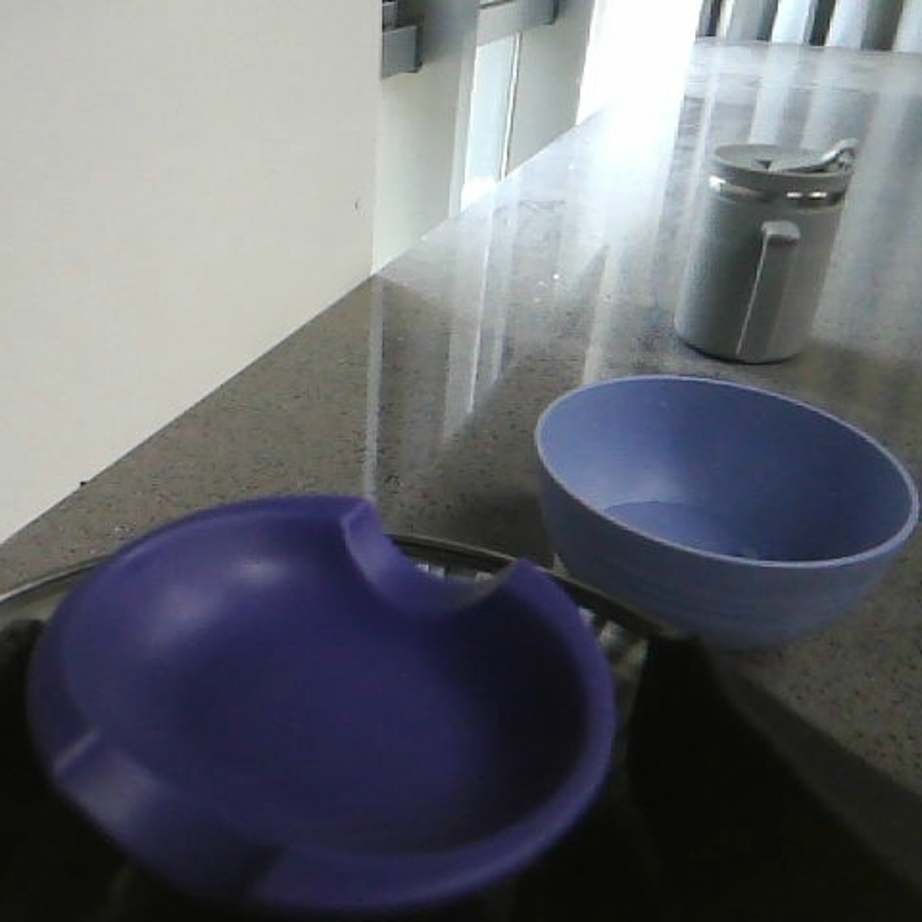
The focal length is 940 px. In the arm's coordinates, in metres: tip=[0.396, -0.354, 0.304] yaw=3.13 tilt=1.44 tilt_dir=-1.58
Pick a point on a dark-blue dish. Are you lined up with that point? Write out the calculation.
Dark-blue dish: at (314, 702)
Going straight down, the gripper lands at: (349, 691)
Gap right in the picture ≈ -0.004 m
Gap up in the picture ≈ -0.004 m
Picture right, in the arm's axes = (cos(yaw), sin(yaw)) = (cos(3.13), sin(3.13)) = (-1.000, 0.012)
Picture up, in the arm's axes = (-sin(yaw), cos(yaw)) = (-0.012, -1.000)
Move = gap right × picture right + gap up × picture up = -0.004 × (-1.000, 0.012) + (-0.004) × (-0.012, -1.000) = (0.004, 0.004) m
New position = tip + move = (0.396, -0.354) + (0.004, 0.004) = (0.400, -0.350) m
Length of the move = √(0.004² + 0.004²) = 0.006 m
Lined up (within 0.02 m)? 0.006 < 0.02, so yes
